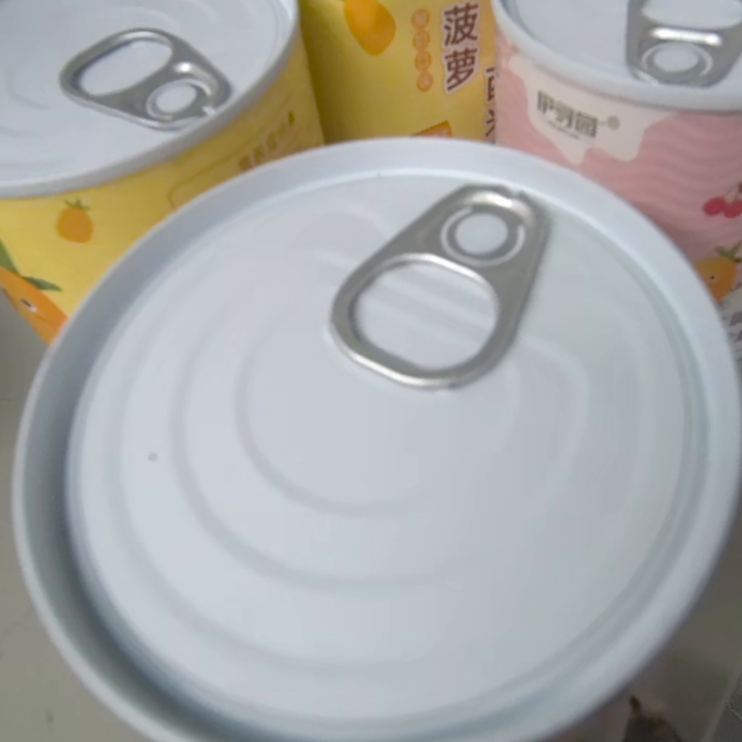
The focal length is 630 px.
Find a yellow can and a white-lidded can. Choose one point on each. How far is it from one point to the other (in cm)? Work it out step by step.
Yellow can: pixel (108, 78), depth ~ 11.4 cm
White-lidded can: pixel (376, 487), depth ~ 6.7 cm
Gap in the image plane ~ 8.1 cm
Depth gap = 11.4 - 6.7 = 4.7 cm
Straight-line distance = sqrt(gap in the image plane**2 + depth gap**2) = sqrt(8.1**2 + 4.7**2) = 9.4 cm
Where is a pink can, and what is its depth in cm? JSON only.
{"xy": [719, 15], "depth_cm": 10.9}
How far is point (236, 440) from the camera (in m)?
0.07
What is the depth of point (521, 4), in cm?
11.7
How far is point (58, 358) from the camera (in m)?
0.08
